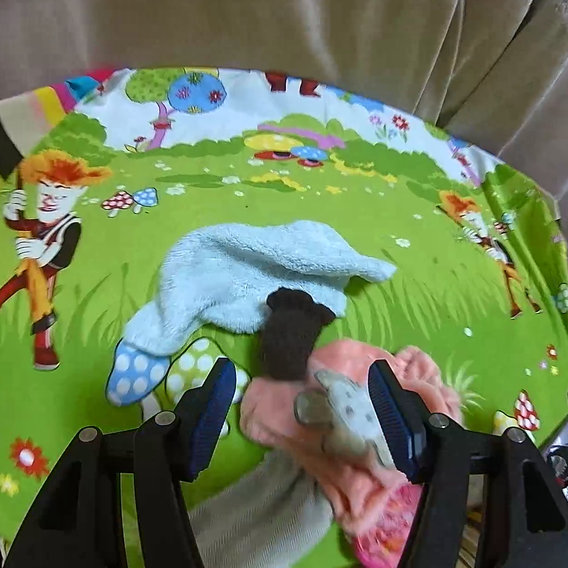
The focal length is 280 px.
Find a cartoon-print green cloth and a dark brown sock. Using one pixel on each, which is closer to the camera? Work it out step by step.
Cartoon-print green cloth: pixel (420, 293), depth ≈ 27.0 cm
Dark brown sock: pixel (289, 339), depth ≈ 16.3 cm
Depths: 16.3 < 27.0
Closer: dark brown sock
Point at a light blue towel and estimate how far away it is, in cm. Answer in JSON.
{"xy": [259, 270], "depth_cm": 20.4}
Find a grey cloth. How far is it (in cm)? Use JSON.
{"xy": [259, 513], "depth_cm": 11.7}
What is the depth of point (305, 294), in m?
0.17
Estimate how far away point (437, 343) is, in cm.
24.1
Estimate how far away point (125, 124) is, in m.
0.32
